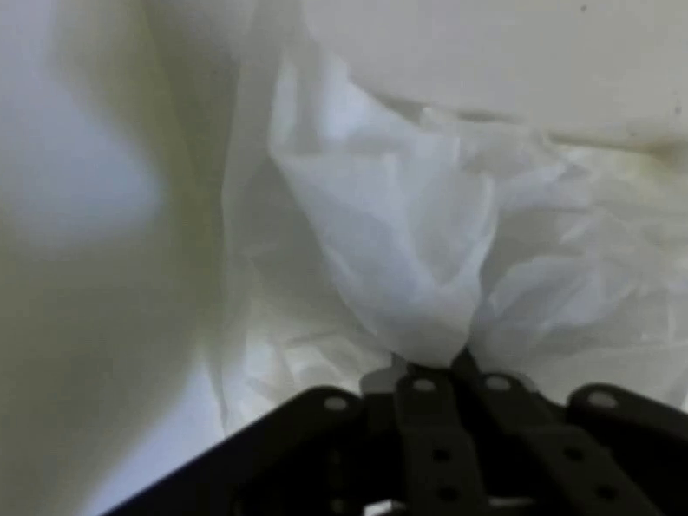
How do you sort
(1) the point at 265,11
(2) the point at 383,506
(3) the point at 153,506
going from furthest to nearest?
(1) the point at 265,11 > (2) the point at 383,506 > (3) the point at 153,506

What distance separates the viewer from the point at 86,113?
0.152 metres

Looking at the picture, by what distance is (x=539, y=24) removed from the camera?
5.51 inches

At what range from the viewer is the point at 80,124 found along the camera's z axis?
0.152 m

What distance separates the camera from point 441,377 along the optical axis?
134 mm

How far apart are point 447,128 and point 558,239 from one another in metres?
0.035

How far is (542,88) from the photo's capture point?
0.145 m

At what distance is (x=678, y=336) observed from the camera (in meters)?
0.151

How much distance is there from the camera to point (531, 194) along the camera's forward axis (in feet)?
0.479

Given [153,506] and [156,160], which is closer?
[153,506]

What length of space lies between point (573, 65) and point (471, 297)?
5.5 cm

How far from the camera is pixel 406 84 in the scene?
0.152m

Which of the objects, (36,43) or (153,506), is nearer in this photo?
(153,506)

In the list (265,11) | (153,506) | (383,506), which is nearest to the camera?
(153,506)

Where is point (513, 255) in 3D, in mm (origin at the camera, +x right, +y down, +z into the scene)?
(38, -1, 145)

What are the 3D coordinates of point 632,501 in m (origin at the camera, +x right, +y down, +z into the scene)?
(0.039, 0.033, 0.088)

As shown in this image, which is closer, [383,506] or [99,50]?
[383,506]

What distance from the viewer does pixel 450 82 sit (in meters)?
0.149

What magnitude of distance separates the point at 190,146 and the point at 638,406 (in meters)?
0.121

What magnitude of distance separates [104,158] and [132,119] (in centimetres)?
1.2

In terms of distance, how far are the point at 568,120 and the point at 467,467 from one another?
3.40 inches

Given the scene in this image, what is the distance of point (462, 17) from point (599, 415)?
88 mm

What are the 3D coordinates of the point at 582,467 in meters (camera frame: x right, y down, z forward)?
(0.035, 0.031, 0.095)
